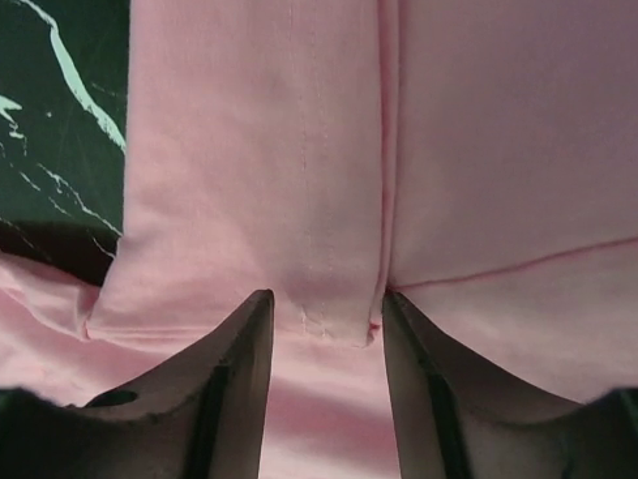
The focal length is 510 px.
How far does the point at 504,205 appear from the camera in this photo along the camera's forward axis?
0.399 feet

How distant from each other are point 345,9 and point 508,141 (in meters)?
0.046

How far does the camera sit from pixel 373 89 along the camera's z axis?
11.5 cm

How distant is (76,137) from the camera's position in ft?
0.534

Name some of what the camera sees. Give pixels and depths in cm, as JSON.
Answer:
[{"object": "sleeve hem", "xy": [334, 315], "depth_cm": 15.4}]

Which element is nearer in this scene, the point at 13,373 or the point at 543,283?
the point at 543,283

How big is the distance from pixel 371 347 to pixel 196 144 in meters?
0.082

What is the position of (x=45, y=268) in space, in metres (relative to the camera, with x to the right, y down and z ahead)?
(-0.107, 0.011, 0.202)

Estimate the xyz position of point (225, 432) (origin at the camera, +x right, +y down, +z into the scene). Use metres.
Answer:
(-0.015, 0.031, 0.082)

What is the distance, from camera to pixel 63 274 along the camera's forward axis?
20.0 centimetres

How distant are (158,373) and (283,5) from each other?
8.2cm

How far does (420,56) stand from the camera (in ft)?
0.355

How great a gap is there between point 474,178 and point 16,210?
17.3cm

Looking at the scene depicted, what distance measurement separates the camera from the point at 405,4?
0.103 m

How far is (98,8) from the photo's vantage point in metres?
0.130

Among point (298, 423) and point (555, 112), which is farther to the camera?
point (298, 423)

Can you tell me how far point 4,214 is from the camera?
0.668ft

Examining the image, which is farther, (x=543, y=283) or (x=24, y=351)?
(x=24, y=351)
